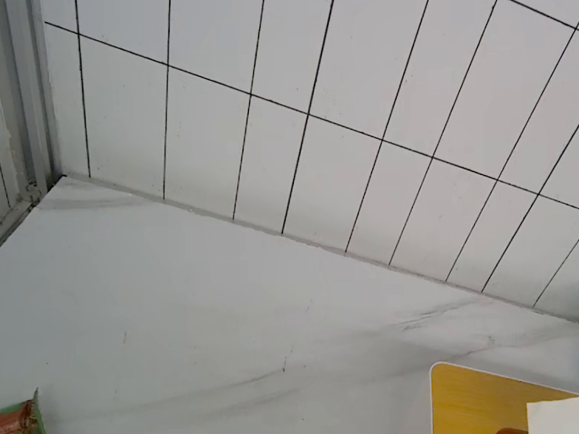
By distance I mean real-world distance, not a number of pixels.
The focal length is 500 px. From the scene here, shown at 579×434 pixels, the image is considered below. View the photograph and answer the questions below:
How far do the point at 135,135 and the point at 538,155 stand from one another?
423 mm

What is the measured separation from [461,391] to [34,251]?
1.293 ft

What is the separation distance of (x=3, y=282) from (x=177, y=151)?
196 millimetres

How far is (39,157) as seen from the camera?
0.580m

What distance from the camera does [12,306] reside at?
462 mm

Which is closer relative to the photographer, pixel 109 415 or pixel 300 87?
pixel 109 415

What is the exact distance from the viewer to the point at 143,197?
0.602 m

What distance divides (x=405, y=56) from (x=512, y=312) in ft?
1.019

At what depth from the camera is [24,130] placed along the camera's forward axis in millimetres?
563

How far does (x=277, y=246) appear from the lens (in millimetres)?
571

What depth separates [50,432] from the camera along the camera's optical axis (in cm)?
38.7

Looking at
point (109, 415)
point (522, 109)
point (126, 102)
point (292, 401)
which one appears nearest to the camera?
point (109, 415)

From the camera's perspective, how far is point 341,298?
20.95 inches

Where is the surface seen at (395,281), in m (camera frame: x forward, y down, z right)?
(0.568, 0.072, 0.126)

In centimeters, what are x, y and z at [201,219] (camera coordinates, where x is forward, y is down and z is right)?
(57.9, 0.6, -8.8)

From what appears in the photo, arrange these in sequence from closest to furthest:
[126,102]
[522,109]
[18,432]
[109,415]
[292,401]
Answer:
[18,432] → [109,415] → [292,401] → [522,109] → [126,102]

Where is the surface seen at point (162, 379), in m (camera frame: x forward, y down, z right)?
(0.431, 0.127, -0.099)

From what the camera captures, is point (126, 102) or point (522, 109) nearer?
point (522, 109)

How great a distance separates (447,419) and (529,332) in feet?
0.906

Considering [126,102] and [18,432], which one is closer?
[18,432]

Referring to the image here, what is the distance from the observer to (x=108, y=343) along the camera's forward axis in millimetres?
448

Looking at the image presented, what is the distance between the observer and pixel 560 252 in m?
0.557

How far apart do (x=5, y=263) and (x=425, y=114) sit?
40.0 cm
